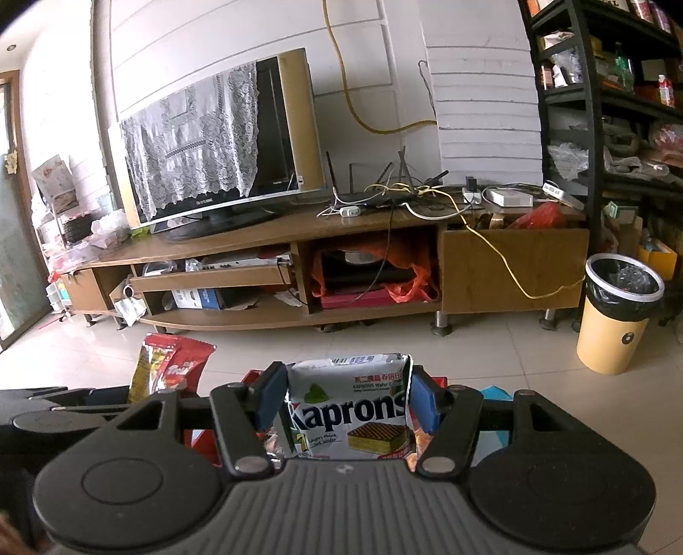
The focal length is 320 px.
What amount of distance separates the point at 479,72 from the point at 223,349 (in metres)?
1.308

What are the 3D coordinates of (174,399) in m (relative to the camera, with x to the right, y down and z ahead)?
(-0.048, 0.029, 0.078)

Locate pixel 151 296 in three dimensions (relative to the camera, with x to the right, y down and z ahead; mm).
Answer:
(-768, -5, 1104)

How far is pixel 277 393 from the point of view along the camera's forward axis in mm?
119

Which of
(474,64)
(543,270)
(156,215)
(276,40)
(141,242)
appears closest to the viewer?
(543,270)

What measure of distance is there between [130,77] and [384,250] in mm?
1502

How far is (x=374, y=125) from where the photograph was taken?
100.3cm

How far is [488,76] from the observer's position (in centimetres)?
79.3

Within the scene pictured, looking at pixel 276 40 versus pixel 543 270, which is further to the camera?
pixel 276 40

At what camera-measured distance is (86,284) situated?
120.9 cm

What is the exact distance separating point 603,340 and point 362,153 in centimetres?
97.9

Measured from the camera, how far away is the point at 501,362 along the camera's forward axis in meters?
0.811

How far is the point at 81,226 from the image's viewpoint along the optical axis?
1275mm

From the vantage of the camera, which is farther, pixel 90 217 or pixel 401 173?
pixel 90 217

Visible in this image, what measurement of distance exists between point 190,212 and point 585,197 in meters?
1.346

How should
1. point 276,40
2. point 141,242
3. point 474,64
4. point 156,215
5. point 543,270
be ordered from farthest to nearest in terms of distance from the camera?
point 141,242 > point 156,215 > point 276,40 > point 474,64 > point 543,270

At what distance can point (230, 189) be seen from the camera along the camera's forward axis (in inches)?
39.43

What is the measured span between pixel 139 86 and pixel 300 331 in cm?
139.3

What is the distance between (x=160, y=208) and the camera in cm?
107.3

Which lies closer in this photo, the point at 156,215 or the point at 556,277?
the point at 556,277

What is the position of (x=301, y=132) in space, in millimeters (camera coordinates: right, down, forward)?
(-131, -505, 881)

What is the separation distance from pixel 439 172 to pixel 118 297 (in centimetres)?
141.2

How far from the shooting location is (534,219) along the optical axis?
670 mm
